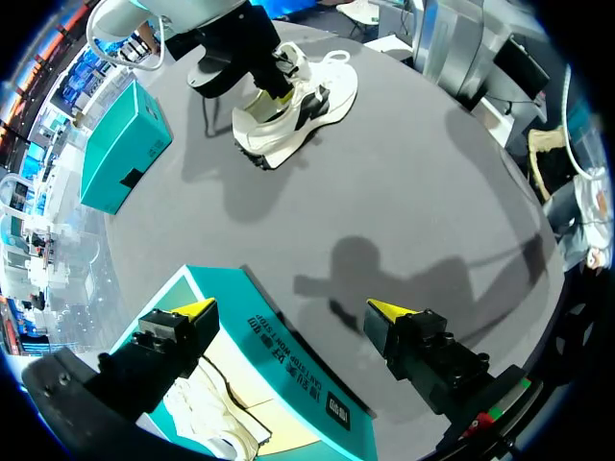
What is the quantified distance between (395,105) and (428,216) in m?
0.245

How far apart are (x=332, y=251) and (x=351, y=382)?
0.225 meters

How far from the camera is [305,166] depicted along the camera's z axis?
33.9 centimetres

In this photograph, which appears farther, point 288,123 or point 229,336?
point 288,123

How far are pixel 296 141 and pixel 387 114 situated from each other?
0.197 metres

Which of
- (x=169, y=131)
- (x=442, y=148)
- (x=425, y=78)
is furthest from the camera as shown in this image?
(x=169, y=131)

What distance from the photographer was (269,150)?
0.311m

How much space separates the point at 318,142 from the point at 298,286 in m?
0.251

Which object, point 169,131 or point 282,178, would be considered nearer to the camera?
point 282,178

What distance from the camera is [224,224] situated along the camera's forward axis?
0.343m

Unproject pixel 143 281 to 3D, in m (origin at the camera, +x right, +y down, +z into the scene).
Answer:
(-0.366, 0.120, 0.355)

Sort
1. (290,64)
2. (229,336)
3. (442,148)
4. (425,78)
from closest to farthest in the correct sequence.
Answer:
(229,336)
(290,64)
(442,148)
(425,78)

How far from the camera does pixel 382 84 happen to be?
351 mm

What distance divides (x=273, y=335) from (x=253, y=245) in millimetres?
149

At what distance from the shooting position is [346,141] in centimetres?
33.6

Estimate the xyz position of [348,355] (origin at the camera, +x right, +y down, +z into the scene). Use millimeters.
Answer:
(73, 196, 268)

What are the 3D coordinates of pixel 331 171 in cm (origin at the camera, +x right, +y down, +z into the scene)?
(4.9, -9.8, 32.9)

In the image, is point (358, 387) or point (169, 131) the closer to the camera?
point (358, 387)

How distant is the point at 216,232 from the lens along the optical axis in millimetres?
343

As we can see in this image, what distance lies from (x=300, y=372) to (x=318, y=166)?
0.315 meters

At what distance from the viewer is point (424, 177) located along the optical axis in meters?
0.300

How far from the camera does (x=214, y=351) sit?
29.4 centimetres

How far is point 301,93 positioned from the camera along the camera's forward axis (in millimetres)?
262
